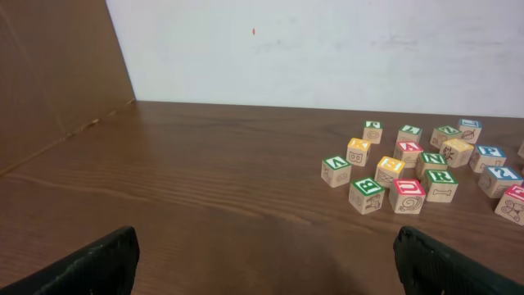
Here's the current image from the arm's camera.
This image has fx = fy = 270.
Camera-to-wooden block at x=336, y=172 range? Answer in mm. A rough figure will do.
Close to 360 millimetres.
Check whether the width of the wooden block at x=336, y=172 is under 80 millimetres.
yes
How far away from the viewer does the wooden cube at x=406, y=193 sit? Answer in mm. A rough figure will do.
Approximately 311 millimetres.
